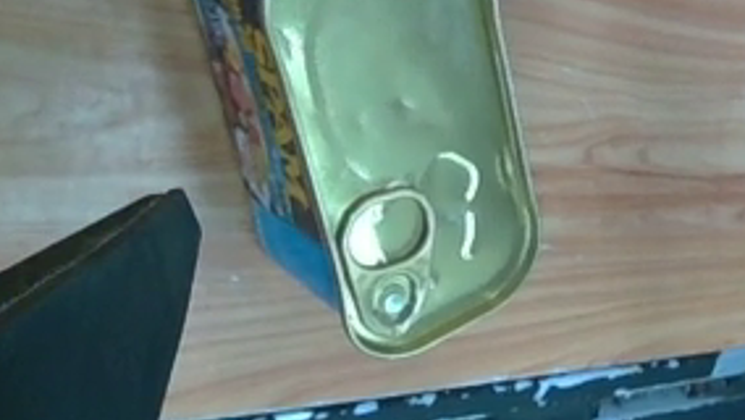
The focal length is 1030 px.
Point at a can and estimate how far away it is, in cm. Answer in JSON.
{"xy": [350, 17], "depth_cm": 20.6}
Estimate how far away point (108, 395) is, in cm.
11.9
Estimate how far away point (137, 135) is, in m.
0.23
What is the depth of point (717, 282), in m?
0.38
